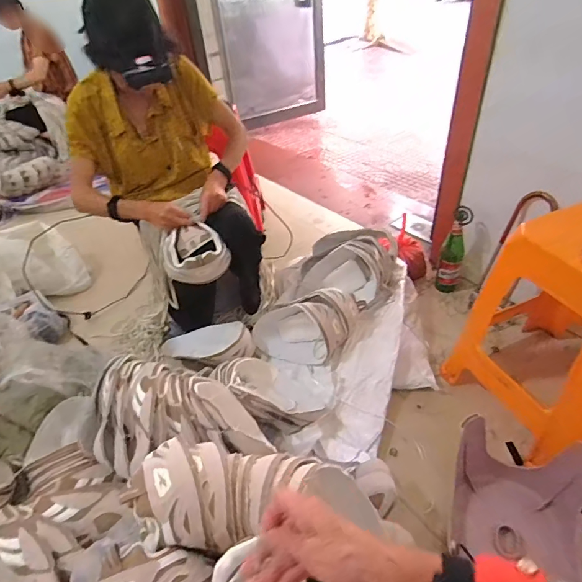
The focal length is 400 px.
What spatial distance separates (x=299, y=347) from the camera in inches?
45.80

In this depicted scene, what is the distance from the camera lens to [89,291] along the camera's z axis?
62.06 inches

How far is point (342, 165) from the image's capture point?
2.389 metres

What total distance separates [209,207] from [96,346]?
653 millimetres

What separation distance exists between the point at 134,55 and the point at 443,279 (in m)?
1.135

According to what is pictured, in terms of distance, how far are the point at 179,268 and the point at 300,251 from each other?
759 mm

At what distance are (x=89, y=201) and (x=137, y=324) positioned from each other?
0.438m

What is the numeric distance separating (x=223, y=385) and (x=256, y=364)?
0.202m

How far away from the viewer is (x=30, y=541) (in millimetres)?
667

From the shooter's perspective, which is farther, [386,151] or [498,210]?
[386,151]

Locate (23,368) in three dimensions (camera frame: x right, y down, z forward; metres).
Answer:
(-0.682, 0.197, 1.012)

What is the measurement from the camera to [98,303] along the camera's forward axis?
1.558m

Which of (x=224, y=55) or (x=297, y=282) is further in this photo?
(x=224, y=55)

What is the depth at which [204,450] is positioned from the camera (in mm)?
611

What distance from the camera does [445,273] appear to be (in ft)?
4.346

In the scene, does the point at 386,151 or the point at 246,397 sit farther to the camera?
the point at 386,151

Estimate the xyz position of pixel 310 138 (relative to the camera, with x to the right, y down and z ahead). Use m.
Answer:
(0.132, -1.034, 2.685)

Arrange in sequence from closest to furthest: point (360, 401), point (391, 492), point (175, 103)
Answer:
point (391, 492), point (360, 401), point (175, 103)

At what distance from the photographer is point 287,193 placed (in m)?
1.861

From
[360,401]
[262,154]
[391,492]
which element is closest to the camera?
[391,492]

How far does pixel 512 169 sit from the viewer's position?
1179mm

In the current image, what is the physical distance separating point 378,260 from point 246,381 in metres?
0.518

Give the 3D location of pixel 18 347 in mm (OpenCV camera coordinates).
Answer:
(-734, 151, 1069)
